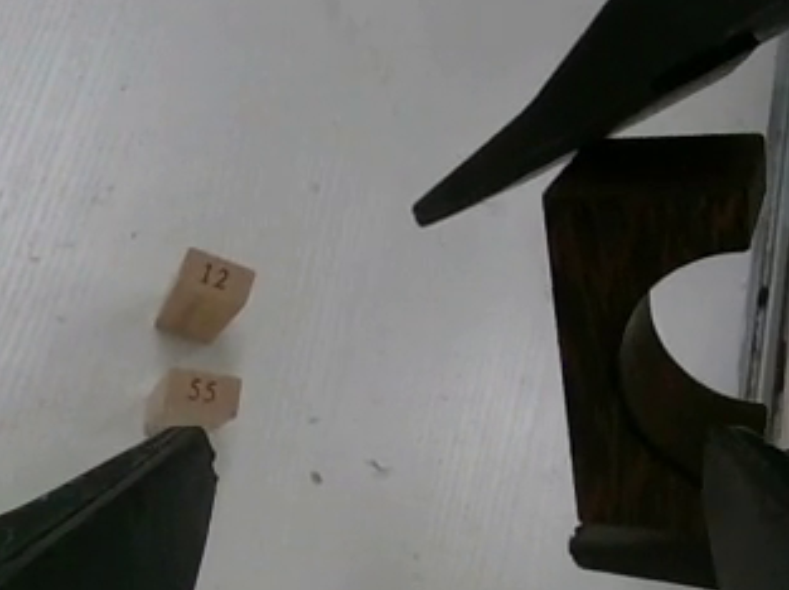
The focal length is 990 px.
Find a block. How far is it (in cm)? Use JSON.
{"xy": [210, 291], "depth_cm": 34.3}
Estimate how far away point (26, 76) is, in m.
0.401
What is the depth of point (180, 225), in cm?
41.6
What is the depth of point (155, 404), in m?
0.361
